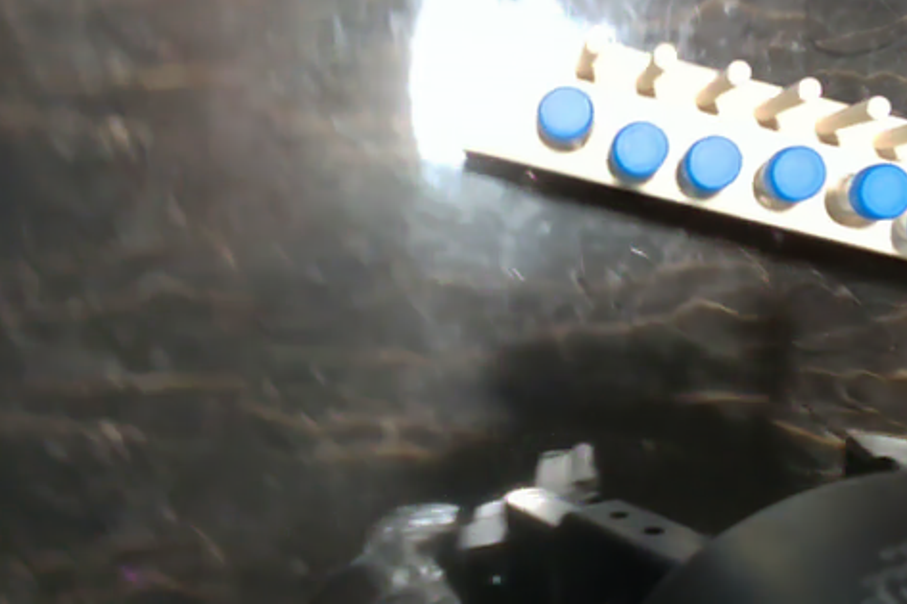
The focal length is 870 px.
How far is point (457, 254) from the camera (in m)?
0.418
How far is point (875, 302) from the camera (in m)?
0.431
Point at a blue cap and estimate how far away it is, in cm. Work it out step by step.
Pixel: (881, 190)
Edges: (880, 163), (880, 219)
Apparent size = 219 - 163 = 56 px
Real size ≈ 2.0 cm
Depth = focal length · real size / apparent size = 870 · 2.0 / 56 = 31.1 cm
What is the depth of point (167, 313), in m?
0.412
